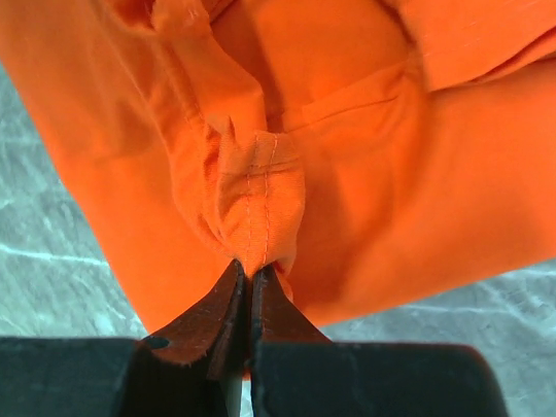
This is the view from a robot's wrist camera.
Where along the depth axis is the spot at pixel <320, 33>, counting from the camera? In centimeters, please. Leave out the unit.
=> 16.9
farther from camera: the spot at pixel <145, 222> than the spot at pixel <21, 186>?
=> no
What's the camera depth reading for the spot at pixel <508, 245>? In centimeters, please. Leave out the unit.
=> 17.4
please estimate depth for the spot at pixel <395, 240>
In centimeters, please. Leave out the unit.
=> 18.4
Find the depth of the spot at pixel <309, 232>. In centimeters, please. Leave out the unit.
=> 18.9
How far does the spot at pixel <96, 130> lie from the point of view of this shot? In centimeters, please. Leave out the unit.
=> 20.0
